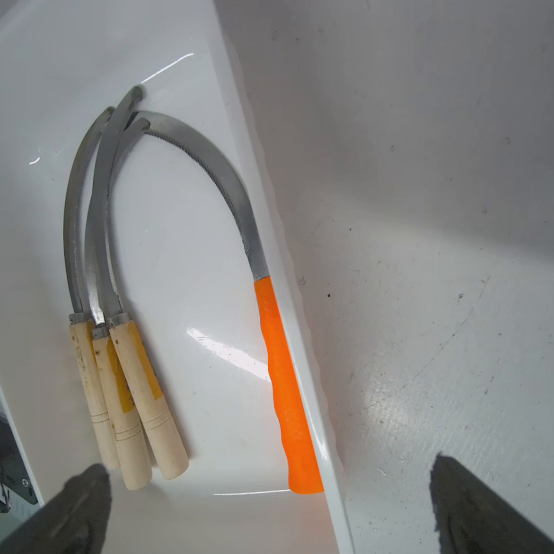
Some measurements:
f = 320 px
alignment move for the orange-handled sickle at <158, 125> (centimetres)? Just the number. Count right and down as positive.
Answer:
(-6.1, -8.6)
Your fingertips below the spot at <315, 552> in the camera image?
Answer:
no
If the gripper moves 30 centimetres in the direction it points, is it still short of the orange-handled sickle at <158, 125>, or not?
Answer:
no
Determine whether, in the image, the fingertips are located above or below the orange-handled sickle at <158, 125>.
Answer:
below
